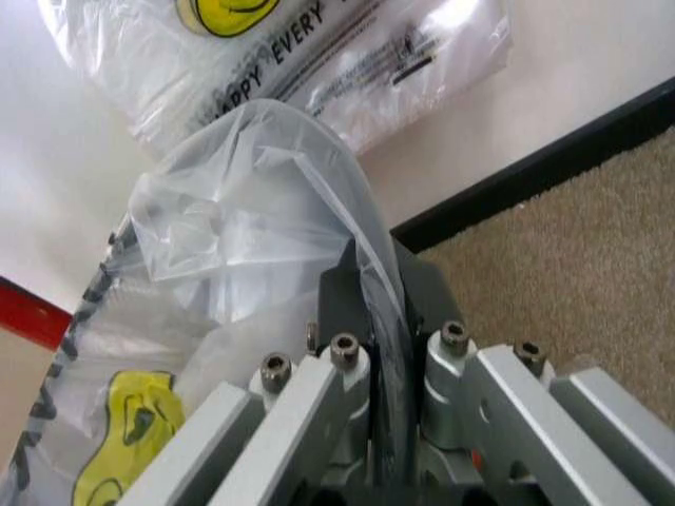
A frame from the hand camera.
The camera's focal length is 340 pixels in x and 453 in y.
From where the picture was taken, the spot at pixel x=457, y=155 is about 41.9 centimeters away.
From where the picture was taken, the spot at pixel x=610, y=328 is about 33.7 centimeters away.
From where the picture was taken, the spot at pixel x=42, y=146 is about 47.3 centimeters away.
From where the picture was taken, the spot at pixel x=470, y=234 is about 47.8 centimeters away.
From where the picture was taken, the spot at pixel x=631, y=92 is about 34.7 centimeters away.
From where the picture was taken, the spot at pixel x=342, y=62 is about 32.1 centimeters away.
